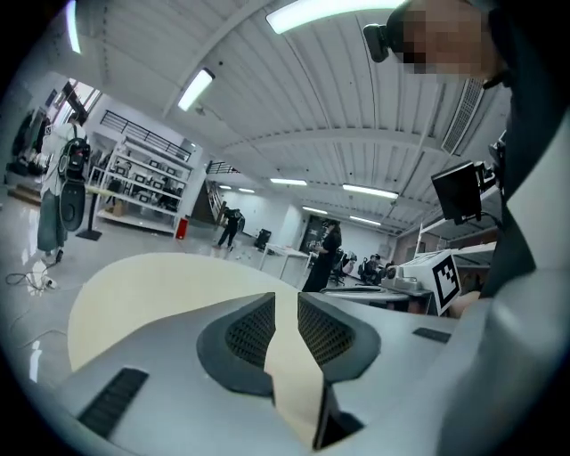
Not the pixel distance, the real one: how far is pixel [395, 161] from pixel [240, 198] (centimetres)? Answer in JSON. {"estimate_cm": 551}
Next, the distance between pixel [400, 158] and pixel [334, 161]. [centimetres] Answer in JSON. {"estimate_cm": 139}
what's the real distance pixel [279, 213] to pixel [191, 305]
[centimetres] Answer in JSON. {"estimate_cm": 467}
depth check: pixel [279, 213] vs pixel [292, 255], which is farther
Answer in JSON. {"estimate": "pixel [279, 213]"}
Range to pixel [240, 198] (centimetres)? Answer in JSON. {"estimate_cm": 566}
